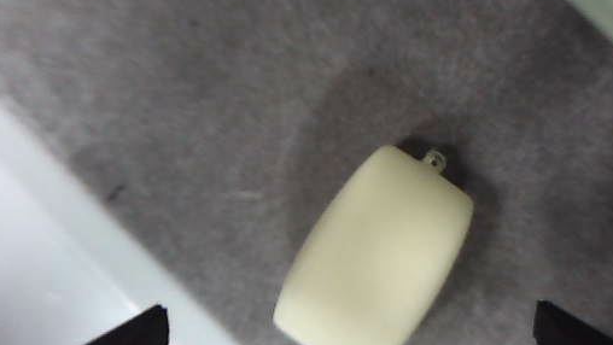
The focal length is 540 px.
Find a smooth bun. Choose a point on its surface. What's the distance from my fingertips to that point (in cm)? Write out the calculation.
Where the fingertips would meet: pixel (355, 322), depth ≈ 12.3 cm
Smooth bun: pixel (377, 261), depth ≈ 14.4 cm
Ahead = object depth - fingertip depth = 14.4 - 12.3 = 2.1 cm
Right of the fingertips ≈ 0.6 cm
Down from the fingertips ≈ -1.1 cm
Straight-line distance = √(ahead² + right² + down²) = √(2.1² + 0.6² + (-1.1)²) = 2.4 cm
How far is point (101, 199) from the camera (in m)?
0.19
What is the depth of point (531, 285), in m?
0.16
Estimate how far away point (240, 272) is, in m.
0.18
